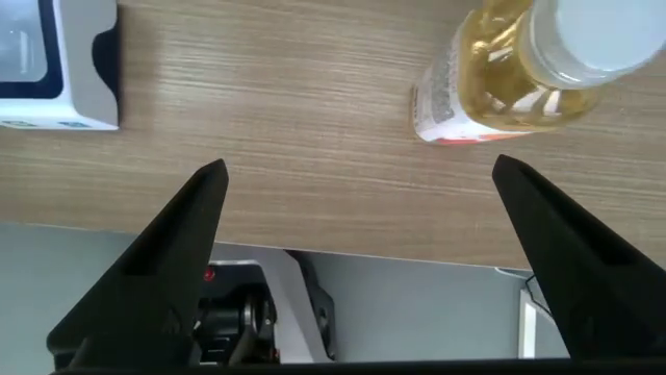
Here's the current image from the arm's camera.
How far is the scanner at (52, 63) from where the picture was taken? [cm] Roughly is fine.
Answer:
23 cm
Camera-to-bottle at (510, 72) range? [cm] Roughly is fine.
Answer:
14 cm
please estimate depth for pixel (191, 84)
[cm] Roughly is fine.
Answer:
29 cm
